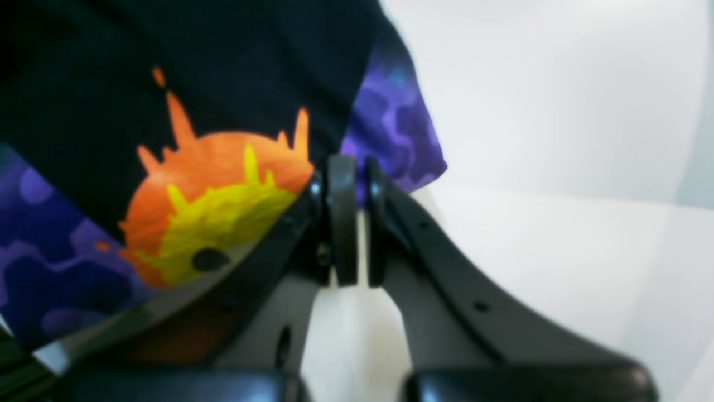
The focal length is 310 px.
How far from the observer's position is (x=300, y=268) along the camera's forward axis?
3.20 inches

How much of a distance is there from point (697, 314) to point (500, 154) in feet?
0.621

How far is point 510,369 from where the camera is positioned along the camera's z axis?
3.7 centimetres

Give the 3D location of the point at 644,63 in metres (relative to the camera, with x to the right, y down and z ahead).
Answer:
(0.217, -0.104, 0.228)

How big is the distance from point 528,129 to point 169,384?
0.232 meters

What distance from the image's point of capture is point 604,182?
0.213 metres

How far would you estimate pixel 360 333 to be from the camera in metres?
0.178

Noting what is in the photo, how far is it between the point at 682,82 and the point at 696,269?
0.143 meters

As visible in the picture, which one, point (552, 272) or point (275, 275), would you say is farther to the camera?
point (552, 272)

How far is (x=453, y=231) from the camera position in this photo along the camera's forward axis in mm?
193

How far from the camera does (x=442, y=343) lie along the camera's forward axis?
0.208 feet

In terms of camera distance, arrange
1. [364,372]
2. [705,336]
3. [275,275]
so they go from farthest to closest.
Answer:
[705,336] > [364,372] > [275,275]

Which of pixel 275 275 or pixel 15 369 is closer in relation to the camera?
pixel 275 275

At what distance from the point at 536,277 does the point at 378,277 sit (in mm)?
151

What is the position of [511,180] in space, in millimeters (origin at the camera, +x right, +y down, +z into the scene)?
(102, -14, 203)

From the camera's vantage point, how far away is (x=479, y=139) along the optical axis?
0.202 metres

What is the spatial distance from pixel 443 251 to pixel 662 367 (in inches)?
10.07

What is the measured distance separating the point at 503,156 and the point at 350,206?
0.149m

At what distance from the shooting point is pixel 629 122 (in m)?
0.221

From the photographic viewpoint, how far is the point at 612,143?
0.713ft

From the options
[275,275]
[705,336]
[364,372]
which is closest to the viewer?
[275,275]

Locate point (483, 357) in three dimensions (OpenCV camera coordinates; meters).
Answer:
(0.020, 0.024, 0.048)
